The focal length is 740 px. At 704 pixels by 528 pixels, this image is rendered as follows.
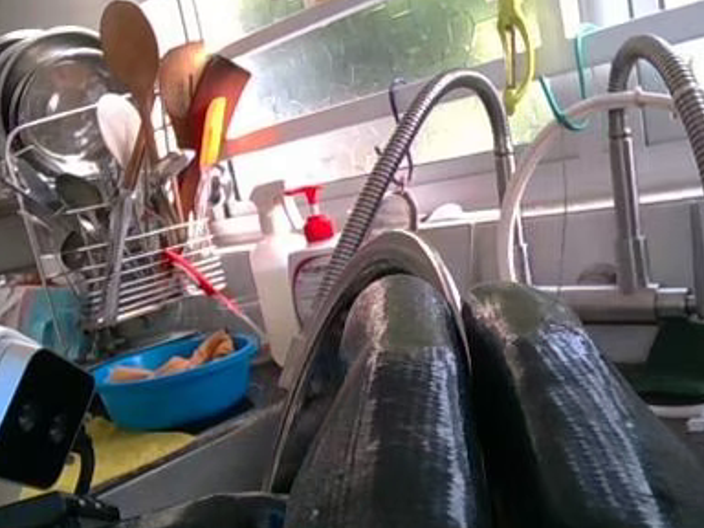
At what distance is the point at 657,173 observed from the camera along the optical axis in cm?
55.1

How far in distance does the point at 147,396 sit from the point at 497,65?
0.42 meters

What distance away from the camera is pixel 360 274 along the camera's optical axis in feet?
0.51

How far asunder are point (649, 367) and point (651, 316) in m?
0.04

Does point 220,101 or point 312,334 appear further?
point 220,101

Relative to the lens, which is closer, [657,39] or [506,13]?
[657,39]

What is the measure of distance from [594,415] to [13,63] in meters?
0.90

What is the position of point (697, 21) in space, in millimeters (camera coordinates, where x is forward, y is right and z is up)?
(500, 238, 168)

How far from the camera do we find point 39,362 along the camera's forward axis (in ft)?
0.72

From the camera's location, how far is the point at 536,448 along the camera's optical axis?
6.1 centimetres

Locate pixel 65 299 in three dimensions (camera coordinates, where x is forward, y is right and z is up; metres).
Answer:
(0.815, -0.317, -0.040)

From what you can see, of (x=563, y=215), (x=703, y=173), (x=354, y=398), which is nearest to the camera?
(x=354, y=398)

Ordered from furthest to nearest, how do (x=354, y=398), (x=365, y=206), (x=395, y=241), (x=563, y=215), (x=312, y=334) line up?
(x=563, y=215)
(x=365, y=206)
(x=312, y=334)
(x=395, y=241)
(x=354, y=398)

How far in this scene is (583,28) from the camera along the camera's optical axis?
21.88 inches

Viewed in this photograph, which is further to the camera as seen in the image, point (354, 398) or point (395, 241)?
point (395, 241)

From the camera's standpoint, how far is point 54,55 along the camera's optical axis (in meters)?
0.84

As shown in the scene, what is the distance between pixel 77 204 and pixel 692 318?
63.2 centimetres

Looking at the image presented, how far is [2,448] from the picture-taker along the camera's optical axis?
0.690 ft

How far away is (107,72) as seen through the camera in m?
0.86

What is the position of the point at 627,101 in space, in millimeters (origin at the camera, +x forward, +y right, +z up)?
(480, 182, 107)

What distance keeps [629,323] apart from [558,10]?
0.804 feet

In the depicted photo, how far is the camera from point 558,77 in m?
0.57

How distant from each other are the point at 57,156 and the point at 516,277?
54.8 cm
